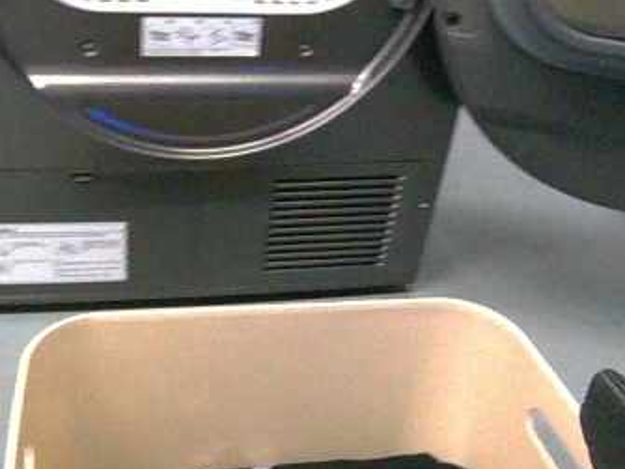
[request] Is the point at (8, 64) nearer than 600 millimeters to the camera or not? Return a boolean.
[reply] false
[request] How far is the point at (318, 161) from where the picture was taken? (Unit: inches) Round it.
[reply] Approximately 35 inches.
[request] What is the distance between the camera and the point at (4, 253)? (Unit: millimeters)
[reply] Roughly 841 millimeters from the viewpoint.
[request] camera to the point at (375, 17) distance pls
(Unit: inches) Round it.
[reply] Close to 33 inches.
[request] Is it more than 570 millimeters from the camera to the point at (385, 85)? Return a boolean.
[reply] true
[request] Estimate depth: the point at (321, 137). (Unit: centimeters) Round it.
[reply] Approximately 87 centimeters.
